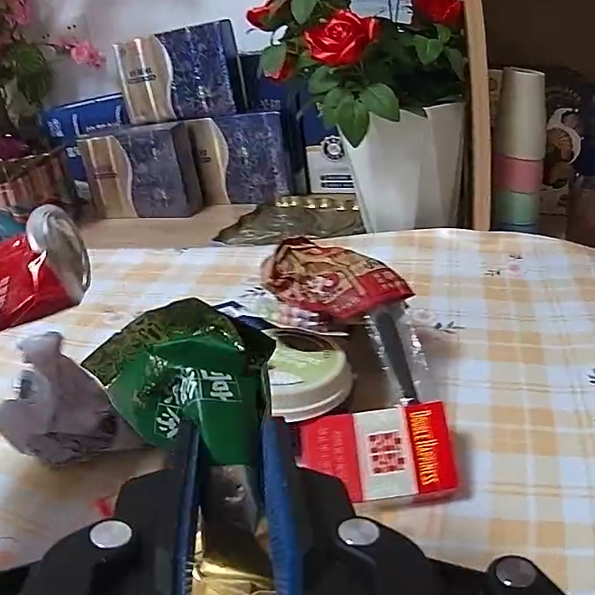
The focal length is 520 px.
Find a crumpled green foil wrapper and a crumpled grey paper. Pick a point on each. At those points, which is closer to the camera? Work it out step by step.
Crumpled green foil wrapper: at (196, 385), depth ≈ 12.8 cm
Crumpled grey paper: at (58, 414), depth ≈ 33.7 cm
Compare the depths: 12.8 < 33.7
Answer: crumpled green foil wrapper
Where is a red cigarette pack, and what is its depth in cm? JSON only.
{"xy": [384, 452], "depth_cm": 27.9}
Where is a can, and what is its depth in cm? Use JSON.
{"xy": [12, 289], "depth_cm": 28.2}
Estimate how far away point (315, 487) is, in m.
0.088
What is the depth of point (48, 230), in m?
0.285
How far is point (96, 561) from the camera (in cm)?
6.7
